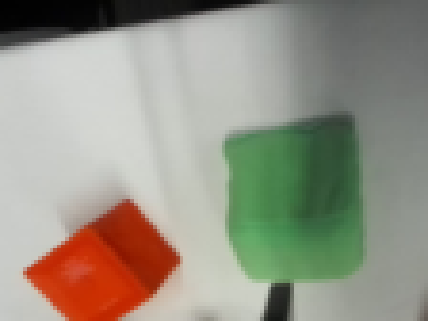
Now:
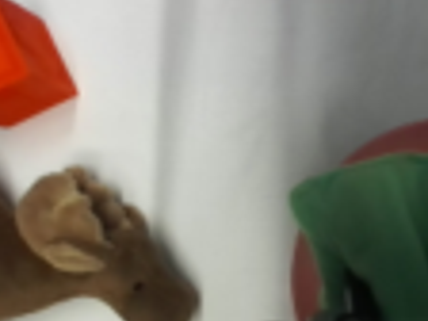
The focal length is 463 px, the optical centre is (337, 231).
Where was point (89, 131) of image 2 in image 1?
[199, 290]
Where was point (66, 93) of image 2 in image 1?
[172, 264]
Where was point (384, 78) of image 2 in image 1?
out of view
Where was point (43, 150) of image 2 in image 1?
[162, 311]
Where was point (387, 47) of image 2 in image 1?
out of view
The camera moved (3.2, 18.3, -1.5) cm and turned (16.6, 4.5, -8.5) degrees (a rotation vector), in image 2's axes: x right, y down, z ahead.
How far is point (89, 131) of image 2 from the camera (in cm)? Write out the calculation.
Same point in image 1: (199, 290)
Lens distortion: small
Without the rotation = (199, 290) rotated by (-16.6, -4.5, 8.5) degrees = (127, 412)
Shift in y = 412 - 131 = 281 px
Pixels from centre = 412 - 231 = 181 px
Depth = (focal length * move down - pixels from centre * move ahead) / shift = (463 * 18.3 - 181 * (-1.5)) / 281 = (8472.9 - (-271.5)) / 281 = 8744.4 / 281 = 31.1 cm
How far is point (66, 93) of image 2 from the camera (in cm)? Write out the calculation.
Same point in image 1: (172, 264)
Lens distortion: small
Without the rotation = (172, 264) rotated by (-16.6, -4.5, 8.5) degrees = (105, 378)
Shift in y = 378 - 93 = 285 px
Pixels from centre = 378 - 231 = 147 px
Depth = (focal length * move down - pixels from centre * move ahead) / shift = (463 * 18.3 - 147 * (-1.5)) / 285 = (8472.9 - (-220.5)) / 285 = 8693.4 / 285 = 30.5 cm
